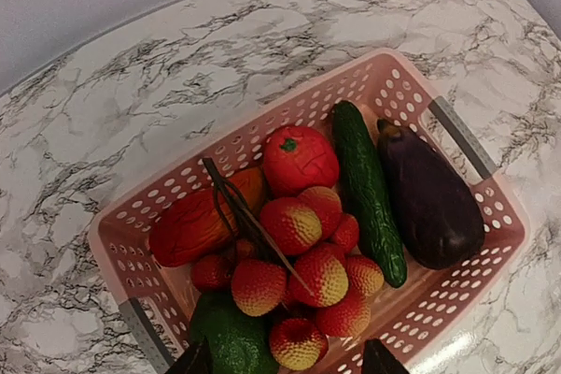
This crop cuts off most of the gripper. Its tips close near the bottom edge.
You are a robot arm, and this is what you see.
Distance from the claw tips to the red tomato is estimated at 16.2 cm.
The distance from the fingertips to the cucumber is 19.2 cm.
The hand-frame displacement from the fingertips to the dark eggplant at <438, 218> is 11.8 cm right, 2.4 cm down and 13.2 cm forward.
